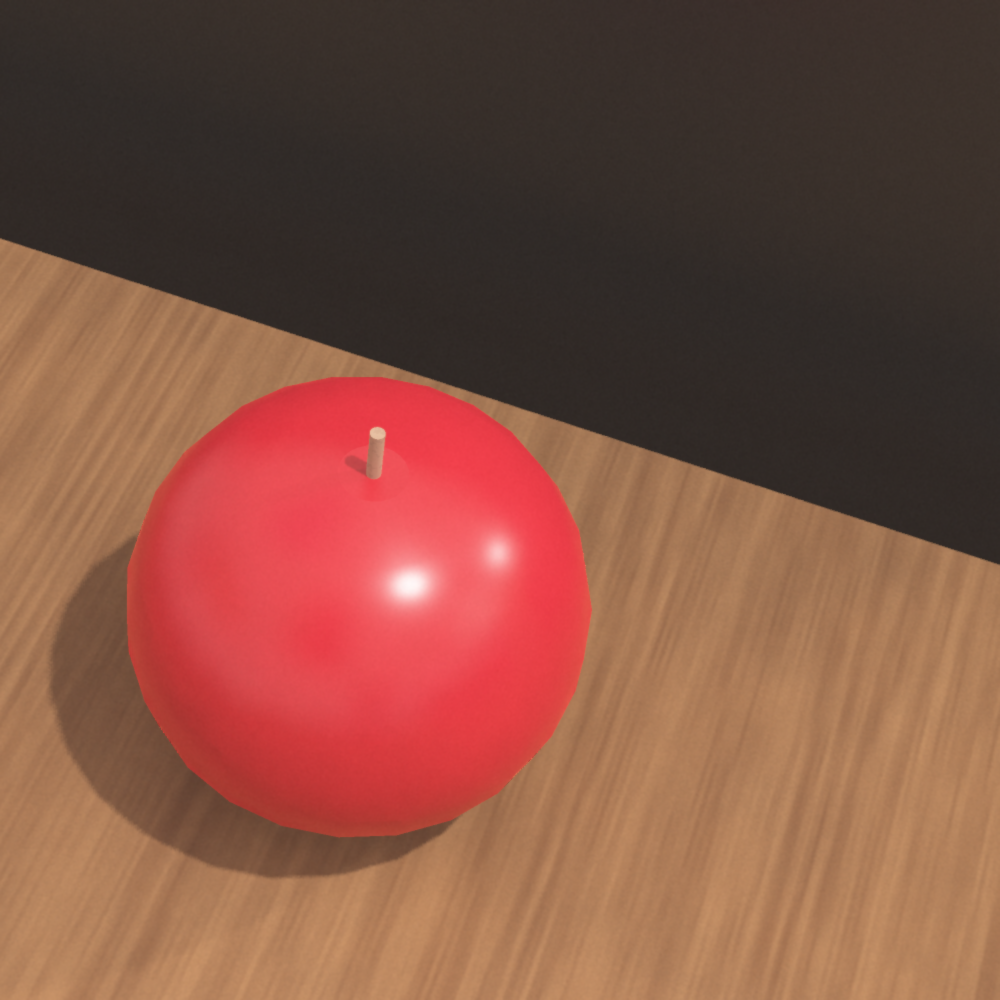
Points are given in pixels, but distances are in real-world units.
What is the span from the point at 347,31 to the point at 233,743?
0.558 feet

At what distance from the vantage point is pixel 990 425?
18.62 inches

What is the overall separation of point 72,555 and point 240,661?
93 millimetres

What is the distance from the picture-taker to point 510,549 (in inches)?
13.77

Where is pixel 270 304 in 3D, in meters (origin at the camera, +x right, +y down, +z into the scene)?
(-0.056, -0.047, 0.520)

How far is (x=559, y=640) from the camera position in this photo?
0.36m

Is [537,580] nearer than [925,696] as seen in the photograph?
Yes

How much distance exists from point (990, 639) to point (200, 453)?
171 mm

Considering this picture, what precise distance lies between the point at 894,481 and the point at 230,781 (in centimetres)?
20.1

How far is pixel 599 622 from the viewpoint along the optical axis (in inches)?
16.81

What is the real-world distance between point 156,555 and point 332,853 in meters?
0.07

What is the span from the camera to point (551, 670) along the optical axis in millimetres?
356

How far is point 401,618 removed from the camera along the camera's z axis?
339 mm

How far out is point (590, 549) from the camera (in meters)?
0.44

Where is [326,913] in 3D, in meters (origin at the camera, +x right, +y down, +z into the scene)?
(-0.031, 0.074, 0.381)

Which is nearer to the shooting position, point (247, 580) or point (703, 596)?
point (247, 580)

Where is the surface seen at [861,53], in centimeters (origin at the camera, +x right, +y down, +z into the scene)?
(6.9, -8.6, 41.1)

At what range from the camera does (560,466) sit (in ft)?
1.48

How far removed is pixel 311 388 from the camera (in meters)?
0.37

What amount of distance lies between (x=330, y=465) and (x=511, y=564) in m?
0.03
